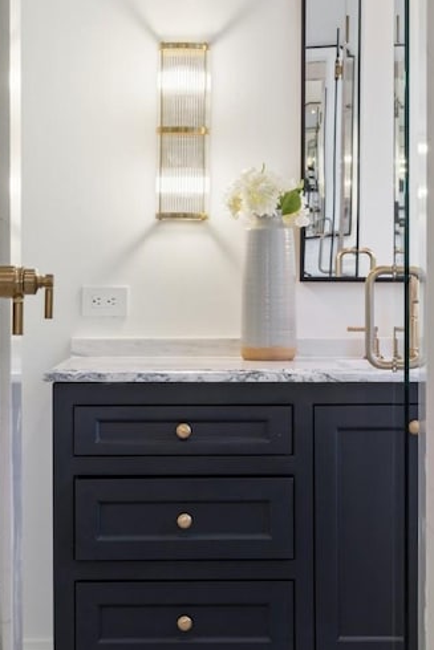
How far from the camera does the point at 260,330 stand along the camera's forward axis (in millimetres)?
3627

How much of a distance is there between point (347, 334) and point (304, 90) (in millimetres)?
666

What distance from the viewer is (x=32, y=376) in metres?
3.84

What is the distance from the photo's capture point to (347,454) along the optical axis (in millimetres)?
3341

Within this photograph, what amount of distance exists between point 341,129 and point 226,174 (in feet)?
1.10

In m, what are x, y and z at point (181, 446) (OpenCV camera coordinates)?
(-0.08, 0.28, 3.33)

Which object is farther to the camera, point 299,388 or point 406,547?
point 299,388

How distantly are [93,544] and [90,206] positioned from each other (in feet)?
3.18

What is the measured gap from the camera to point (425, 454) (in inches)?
98.0

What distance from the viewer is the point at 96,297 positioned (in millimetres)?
3828

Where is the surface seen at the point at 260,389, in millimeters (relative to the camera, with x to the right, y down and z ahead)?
(103, 150, 3343)

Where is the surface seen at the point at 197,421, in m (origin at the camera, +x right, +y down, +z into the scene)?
(-0.05, 0.22, 3.33)

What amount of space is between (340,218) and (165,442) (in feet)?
2.85

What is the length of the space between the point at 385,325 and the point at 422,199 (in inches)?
55.2

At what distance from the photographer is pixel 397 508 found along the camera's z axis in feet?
8.90

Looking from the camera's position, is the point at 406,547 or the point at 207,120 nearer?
the point at 406,547

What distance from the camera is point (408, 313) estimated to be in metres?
2.50

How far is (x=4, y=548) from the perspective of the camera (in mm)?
2544

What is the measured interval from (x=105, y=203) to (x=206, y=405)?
760mm

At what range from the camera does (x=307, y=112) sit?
3.80 meters

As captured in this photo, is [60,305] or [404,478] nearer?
[404,478]
